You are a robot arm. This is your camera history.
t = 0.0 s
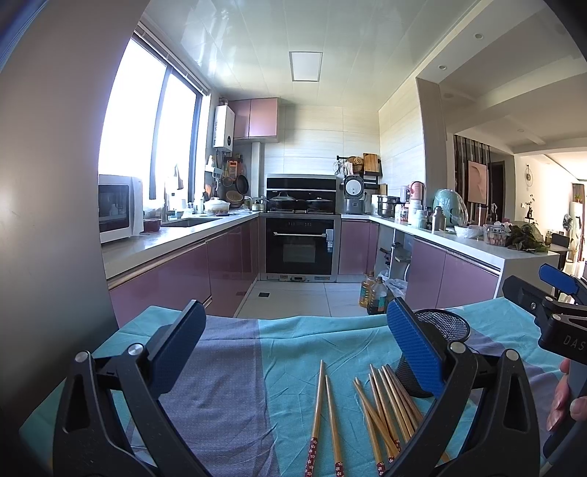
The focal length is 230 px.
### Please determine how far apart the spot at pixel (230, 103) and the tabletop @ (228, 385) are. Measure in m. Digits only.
3.07

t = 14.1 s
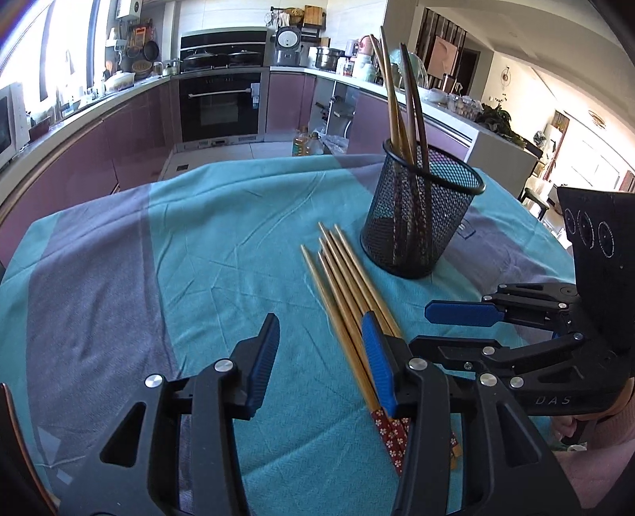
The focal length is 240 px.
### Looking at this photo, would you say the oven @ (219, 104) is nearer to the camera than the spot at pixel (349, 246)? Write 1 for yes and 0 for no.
0

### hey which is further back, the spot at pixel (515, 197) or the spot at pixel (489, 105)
spot at pixel (489, 105)

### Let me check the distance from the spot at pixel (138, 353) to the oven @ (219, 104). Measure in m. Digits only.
2.31

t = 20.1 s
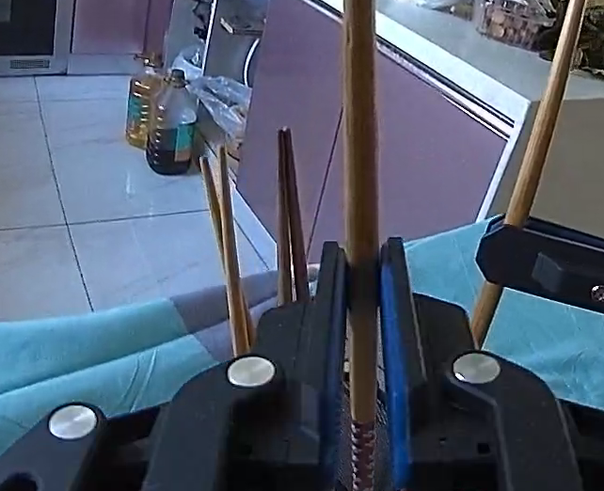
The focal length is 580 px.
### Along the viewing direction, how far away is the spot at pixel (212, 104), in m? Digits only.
1.72

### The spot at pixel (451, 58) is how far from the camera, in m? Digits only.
0.86

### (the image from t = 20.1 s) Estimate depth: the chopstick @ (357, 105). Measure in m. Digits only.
0.11

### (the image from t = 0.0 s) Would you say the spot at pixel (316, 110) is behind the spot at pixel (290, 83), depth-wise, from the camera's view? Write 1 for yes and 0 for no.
1

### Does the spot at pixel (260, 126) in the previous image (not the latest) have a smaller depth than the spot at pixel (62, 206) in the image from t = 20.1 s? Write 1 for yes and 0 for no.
0

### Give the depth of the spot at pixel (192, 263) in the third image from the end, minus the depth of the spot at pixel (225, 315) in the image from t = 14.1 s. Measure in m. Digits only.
0.79

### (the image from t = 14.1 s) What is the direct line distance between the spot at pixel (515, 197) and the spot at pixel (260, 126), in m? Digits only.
2.15

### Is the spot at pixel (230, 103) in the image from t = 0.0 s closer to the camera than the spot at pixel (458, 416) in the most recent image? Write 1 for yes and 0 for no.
0

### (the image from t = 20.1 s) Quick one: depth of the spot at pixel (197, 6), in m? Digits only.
1.86

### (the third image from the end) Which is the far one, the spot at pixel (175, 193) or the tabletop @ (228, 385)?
spot at pixel (175, 193)

